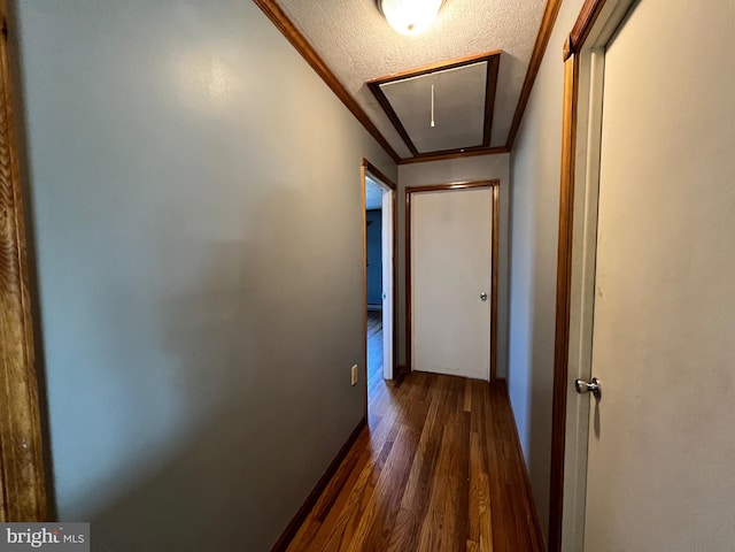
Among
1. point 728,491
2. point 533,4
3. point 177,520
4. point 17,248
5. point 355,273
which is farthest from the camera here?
point 355,273

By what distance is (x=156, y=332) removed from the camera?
781 mm

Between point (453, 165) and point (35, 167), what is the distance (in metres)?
2.90

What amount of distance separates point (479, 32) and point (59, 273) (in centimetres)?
174

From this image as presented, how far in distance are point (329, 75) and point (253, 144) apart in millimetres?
796

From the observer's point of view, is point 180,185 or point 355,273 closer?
point 180,185

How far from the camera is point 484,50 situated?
1.42m

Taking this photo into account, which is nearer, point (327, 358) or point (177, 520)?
point (177, 520)

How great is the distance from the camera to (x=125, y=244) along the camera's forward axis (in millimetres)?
708

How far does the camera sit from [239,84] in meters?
1.05

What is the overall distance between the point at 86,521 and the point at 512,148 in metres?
3.15

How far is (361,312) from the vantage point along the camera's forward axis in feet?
7.00

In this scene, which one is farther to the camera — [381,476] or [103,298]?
[381,476]

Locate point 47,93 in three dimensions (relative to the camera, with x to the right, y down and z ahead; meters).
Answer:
(-0.64, -0.36, 0.58)

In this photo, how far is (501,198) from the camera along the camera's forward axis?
2.76 m

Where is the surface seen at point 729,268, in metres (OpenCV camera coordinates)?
(0.56, -0.01, 0.45)

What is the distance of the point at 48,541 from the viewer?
0.60 metres

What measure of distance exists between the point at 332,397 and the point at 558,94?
5.97 ft

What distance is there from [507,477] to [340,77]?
8.23 feet

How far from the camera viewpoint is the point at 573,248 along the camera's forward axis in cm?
99

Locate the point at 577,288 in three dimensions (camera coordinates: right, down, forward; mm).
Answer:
(719, 41, 992)

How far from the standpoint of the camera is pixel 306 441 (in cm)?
147

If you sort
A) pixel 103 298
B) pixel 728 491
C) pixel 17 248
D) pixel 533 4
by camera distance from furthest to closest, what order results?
pixel 533 4 > pixel 103 298 > pixel 17 248 > pixel 728 491
